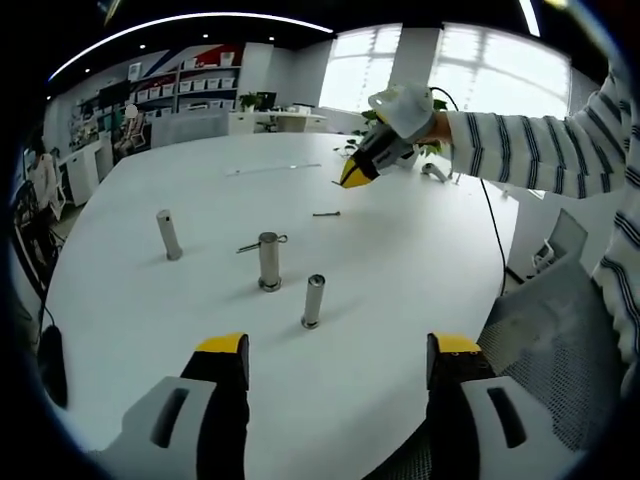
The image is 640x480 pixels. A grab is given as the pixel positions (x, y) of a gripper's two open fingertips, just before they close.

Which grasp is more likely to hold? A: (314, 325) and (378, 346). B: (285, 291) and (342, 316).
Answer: B

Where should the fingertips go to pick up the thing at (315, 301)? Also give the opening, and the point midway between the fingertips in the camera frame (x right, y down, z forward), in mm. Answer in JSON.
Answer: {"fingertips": [[293, 298], [332, 306]], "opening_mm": 35, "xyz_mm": [-18, 52, 182]}

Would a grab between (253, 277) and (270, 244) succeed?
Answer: Yes

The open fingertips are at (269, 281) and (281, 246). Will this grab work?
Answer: Yes

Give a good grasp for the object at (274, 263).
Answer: [[249, 262], [288, 261]]

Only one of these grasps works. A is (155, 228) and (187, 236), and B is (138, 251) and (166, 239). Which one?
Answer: A

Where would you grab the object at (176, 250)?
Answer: [[154, 239], [182, 228]]

